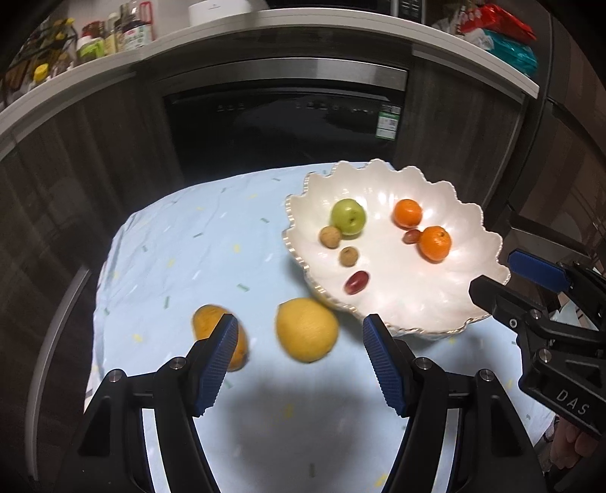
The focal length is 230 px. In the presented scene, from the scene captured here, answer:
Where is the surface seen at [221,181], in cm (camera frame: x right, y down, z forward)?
(-15.0, -14.4, 40.8)

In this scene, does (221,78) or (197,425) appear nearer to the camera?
(197,425)

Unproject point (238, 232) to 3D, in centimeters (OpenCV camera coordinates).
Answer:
(-8.8, -3.6, 32.2)

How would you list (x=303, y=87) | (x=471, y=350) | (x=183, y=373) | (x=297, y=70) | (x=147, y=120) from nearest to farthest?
(x=183, y=373)
(x=471, y=350)
(x=297, y=70)
(x=303, y=87)
(x=147, y=120)

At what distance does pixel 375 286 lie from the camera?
258 mm

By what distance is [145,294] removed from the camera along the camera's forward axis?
0.247 metres

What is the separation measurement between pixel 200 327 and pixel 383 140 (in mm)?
517

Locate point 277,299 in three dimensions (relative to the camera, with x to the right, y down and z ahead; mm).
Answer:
(-25, 47, 257)

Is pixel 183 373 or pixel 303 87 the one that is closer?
pixel 183 373

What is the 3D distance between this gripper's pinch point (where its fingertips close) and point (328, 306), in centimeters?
8.3

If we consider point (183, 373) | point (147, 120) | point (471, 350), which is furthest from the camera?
point (147, 120)

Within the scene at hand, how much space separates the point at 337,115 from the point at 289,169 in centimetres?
17.6

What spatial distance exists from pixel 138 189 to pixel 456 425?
2.518 ft

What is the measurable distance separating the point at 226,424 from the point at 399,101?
60.2cm

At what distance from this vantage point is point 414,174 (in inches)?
12.80

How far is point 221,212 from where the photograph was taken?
350mm

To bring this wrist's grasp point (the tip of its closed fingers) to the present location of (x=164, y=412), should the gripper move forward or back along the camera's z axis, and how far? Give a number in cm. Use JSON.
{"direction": "back", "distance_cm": 8.2}

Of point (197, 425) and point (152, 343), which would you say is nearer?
point (197, 425)

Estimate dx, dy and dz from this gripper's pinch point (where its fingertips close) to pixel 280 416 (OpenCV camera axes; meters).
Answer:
(-0.018, 0.109, 0.044)

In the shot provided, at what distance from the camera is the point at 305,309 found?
196 millimetres

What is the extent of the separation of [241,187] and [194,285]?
206mm

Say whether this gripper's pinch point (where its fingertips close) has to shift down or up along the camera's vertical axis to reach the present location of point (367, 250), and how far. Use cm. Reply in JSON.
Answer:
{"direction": "up", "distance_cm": 4.5}

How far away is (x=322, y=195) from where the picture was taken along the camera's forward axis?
0.311 meters

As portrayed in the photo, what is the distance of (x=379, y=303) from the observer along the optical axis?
0.241 meters

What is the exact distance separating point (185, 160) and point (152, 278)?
466 millimetres

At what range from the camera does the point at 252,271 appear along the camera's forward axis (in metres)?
0.280

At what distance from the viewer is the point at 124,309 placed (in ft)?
0.753
